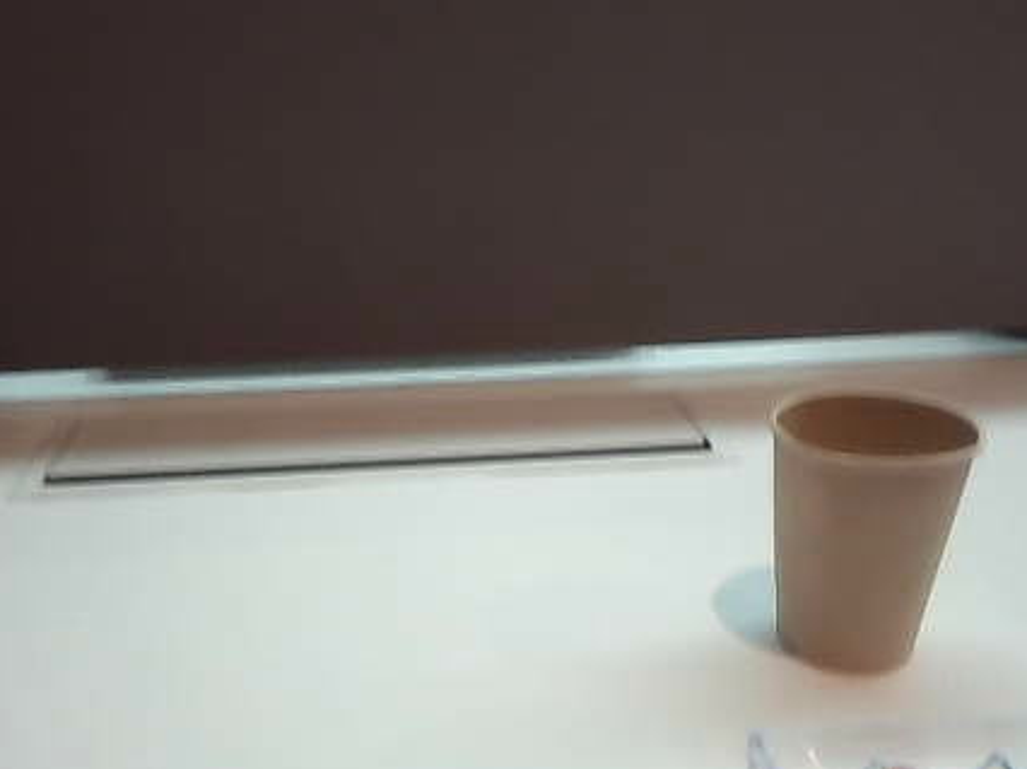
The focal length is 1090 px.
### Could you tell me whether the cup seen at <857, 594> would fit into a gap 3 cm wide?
No.

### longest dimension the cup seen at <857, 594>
I make the cup seen at <857, 594> about 109 mm.

